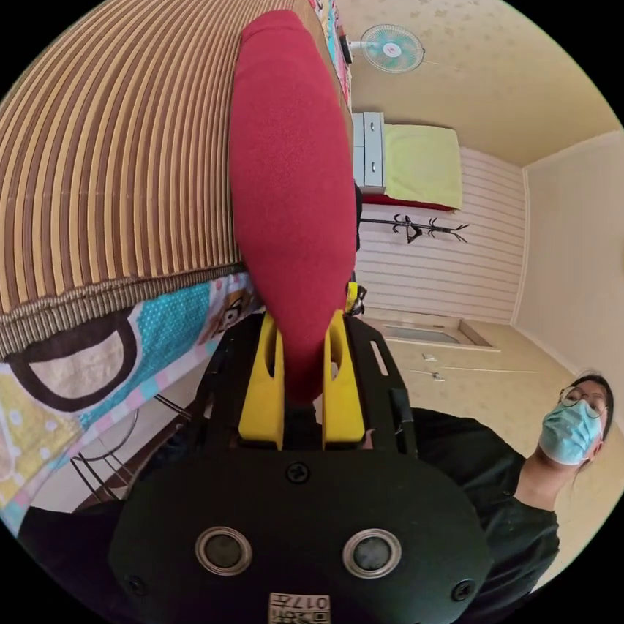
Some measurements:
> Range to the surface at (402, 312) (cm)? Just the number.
337
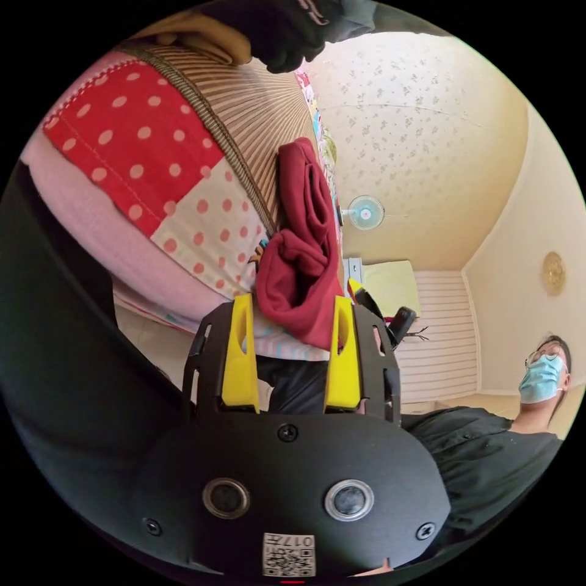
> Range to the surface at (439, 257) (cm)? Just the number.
300
